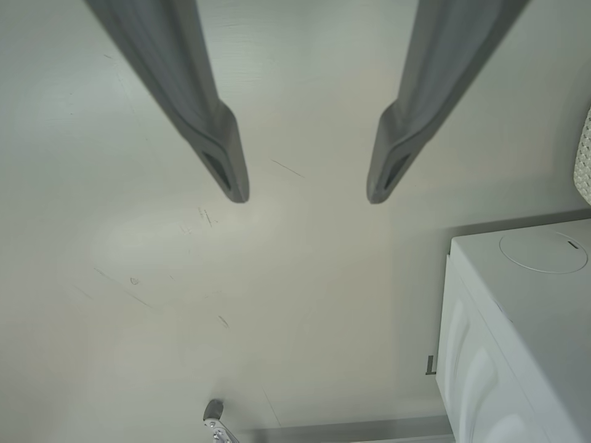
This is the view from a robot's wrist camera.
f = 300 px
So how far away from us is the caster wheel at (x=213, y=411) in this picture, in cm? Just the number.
83.9
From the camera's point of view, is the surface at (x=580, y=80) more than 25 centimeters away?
yes
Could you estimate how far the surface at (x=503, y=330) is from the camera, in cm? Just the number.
34.0
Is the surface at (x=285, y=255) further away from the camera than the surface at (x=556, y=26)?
yes
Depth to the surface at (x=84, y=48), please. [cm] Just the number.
37.3
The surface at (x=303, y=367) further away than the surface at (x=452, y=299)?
yes
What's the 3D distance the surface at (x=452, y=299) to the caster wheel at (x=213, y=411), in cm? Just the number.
68.9
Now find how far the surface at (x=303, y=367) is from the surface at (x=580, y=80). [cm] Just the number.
76.8
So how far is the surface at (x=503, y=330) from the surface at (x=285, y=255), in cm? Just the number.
34.4
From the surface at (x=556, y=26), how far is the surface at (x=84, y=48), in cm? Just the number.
58.1
